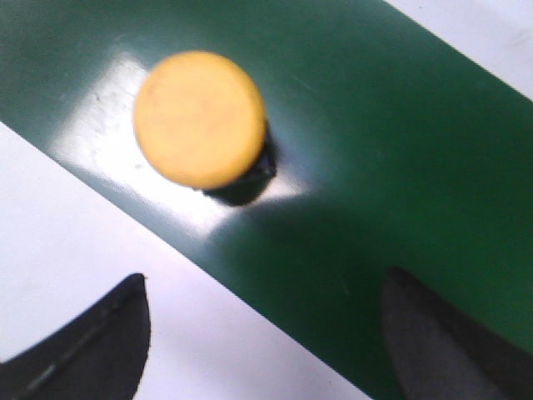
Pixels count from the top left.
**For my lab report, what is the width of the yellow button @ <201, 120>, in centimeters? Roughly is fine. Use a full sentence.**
For the yellow button @ <201, 120>, the width is 3 cm.

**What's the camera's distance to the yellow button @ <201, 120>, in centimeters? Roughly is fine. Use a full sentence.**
Seen from the camera, the yellow button @ <201, 120> lies at a depth of 10 cm.

